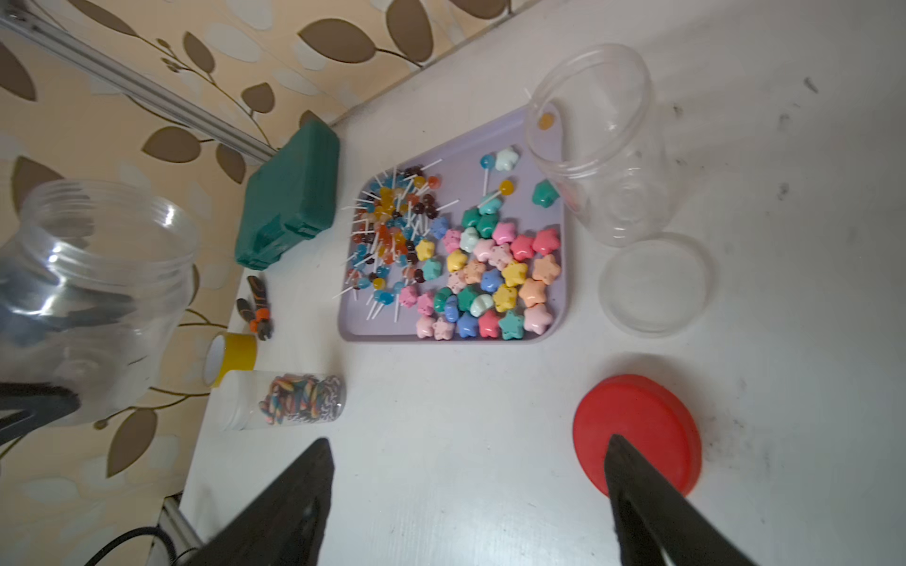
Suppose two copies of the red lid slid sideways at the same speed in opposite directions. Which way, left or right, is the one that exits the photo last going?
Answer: left
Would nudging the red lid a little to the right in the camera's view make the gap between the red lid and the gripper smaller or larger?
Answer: larger
